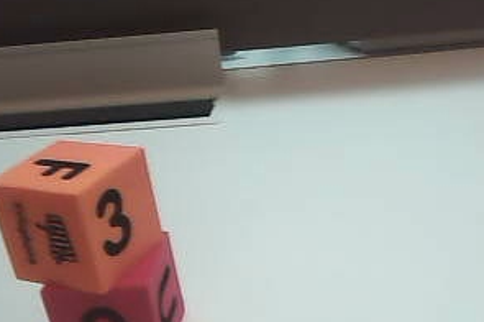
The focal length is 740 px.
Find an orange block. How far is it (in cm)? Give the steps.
Location: (74, 206)
Edge pixels: (5, 241), (152, 194)
Span in pixels = √((152 − 5)² + (241 − 194)²) = 154 px
True span ≈ 6.9 cm
Depth = focal length × true span / span in pixels = 740 × 6.9 / 154 = 33.2 cm
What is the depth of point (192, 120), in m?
0.66
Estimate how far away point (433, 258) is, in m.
0.42
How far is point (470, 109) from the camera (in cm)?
61.7
